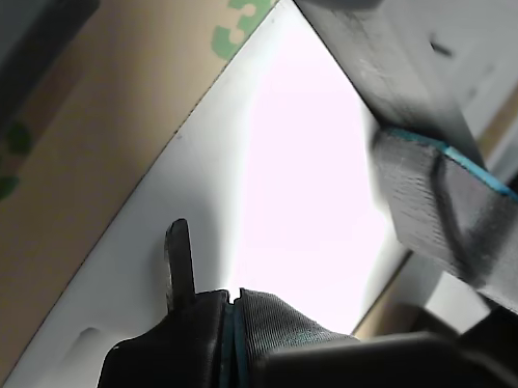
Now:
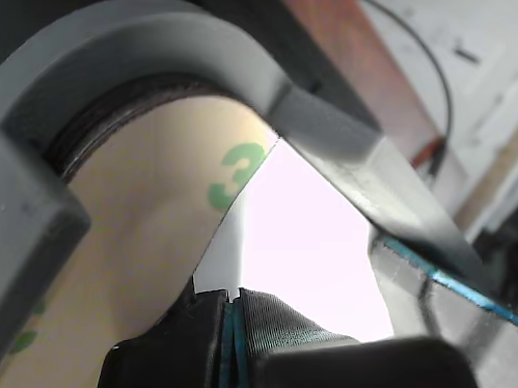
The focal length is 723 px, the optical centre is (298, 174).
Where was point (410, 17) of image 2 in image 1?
hidden
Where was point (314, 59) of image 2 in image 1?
hidden
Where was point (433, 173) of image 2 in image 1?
hidden
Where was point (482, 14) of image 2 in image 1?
[456, 8]
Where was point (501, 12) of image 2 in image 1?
[476, 7]
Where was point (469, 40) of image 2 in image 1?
[443, 35]
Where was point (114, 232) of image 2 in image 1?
[113, 65]
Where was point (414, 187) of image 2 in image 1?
[424, 53]
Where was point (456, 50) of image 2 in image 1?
[430, 44]
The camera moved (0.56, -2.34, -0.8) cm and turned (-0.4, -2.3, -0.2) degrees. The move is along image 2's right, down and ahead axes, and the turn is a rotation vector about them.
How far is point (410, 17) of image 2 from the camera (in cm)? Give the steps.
Same point in image 1: hidden, so can't triangulate
Estimated depth ≈ 170.8 cm
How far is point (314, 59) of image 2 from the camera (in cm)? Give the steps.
Same point in image 1: hidden, so can't triangulate
Estimated depth ≈ 63.4 cm
